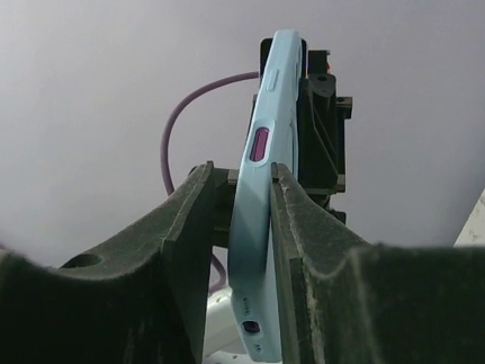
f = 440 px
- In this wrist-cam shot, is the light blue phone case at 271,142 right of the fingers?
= Yes
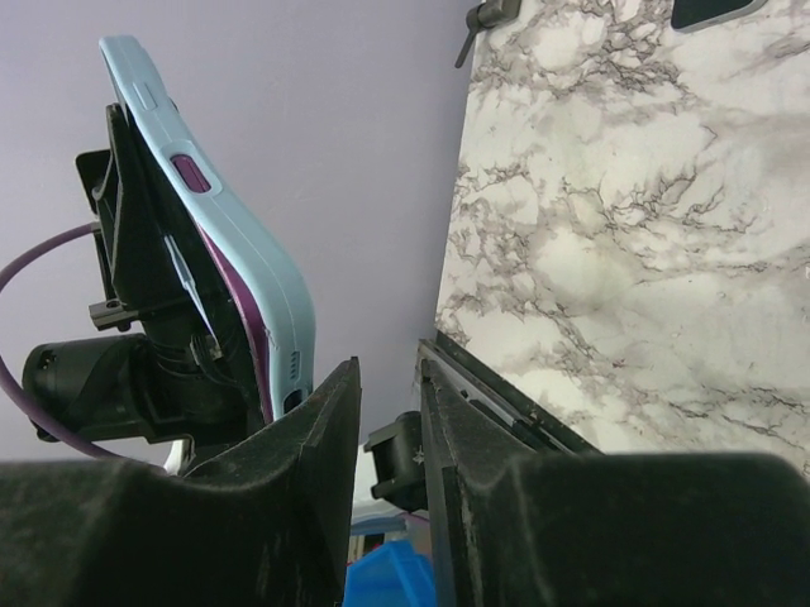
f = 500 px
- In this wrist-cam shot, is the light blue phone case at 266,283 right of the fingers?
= No
